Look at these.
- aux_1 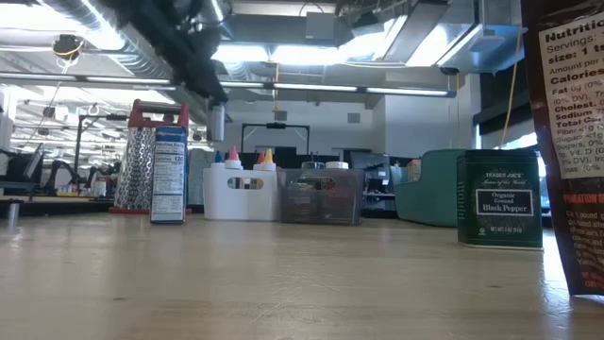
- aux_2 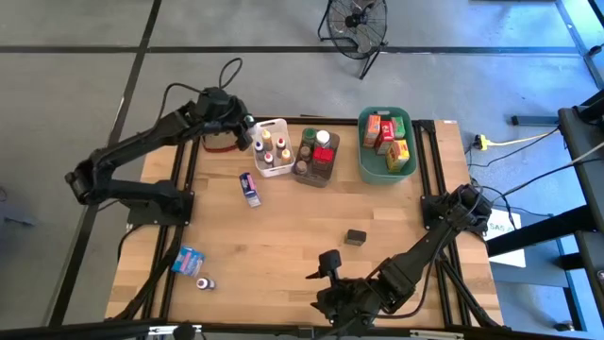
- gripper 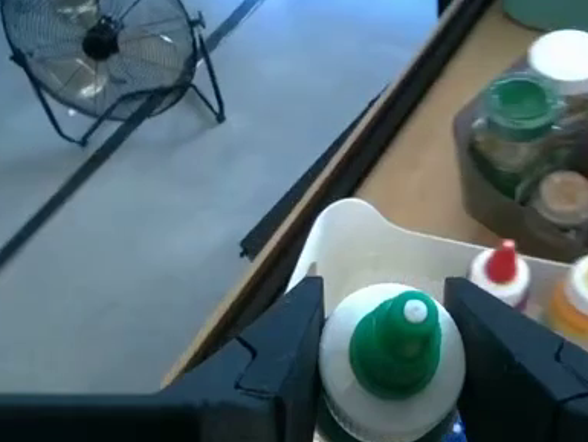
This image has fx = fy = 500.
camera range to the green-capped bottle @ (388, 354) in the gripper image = 77 mm.
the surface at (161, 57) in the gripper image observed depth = 1562 mm.
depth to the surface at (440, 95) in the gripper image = 434 mm.
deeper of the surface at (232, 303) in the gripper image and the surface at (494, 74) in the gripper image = The surface at (494, 74) in the gripper image.
